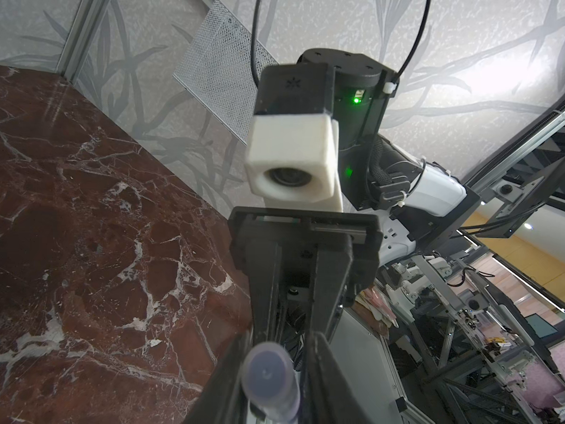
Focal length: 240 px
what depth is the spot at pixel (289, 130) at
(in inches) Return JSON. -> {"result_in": 3.3}
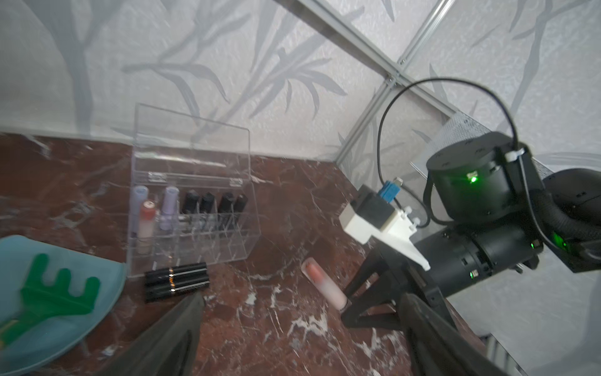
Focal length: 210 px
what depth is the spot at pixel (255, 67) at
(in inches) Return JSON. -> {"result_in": 20.5}
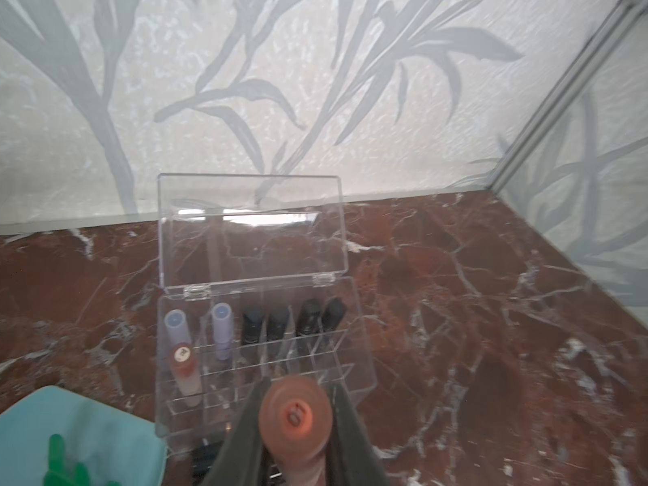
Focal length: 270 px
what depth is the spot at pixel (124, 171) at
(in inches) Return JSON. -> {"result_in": 14.1}
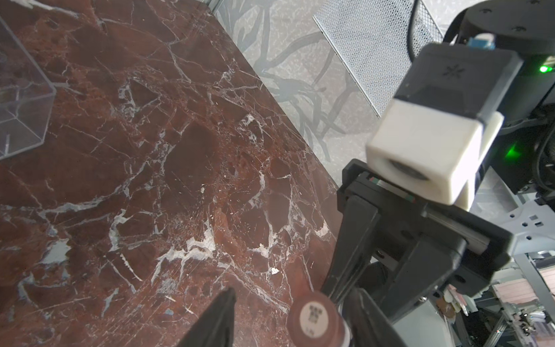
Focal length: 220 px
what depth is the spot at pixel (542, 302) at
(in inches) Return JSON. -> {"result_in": 21.4}
